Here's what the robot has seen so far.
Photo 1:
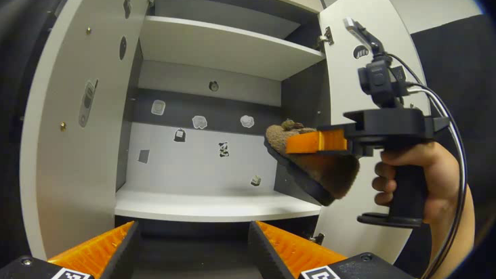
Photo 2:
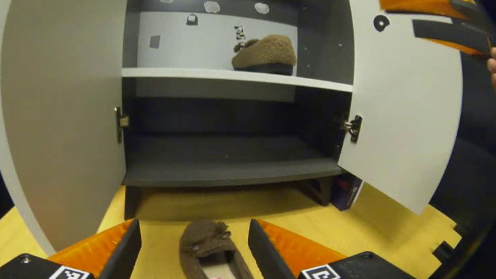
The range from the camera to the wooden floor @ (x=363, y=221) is 449 millimetres.
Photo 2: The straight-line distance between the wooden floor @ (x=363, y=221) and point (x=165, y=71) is 563 millimetres.
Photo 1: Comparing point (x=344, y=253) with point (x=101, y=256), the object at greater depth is point (x=344, y=253).
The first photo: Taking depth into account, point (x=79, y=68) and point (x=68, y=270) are 164 millimetres apart.
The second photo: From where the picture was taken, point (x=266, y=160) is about 456 millimetres away.
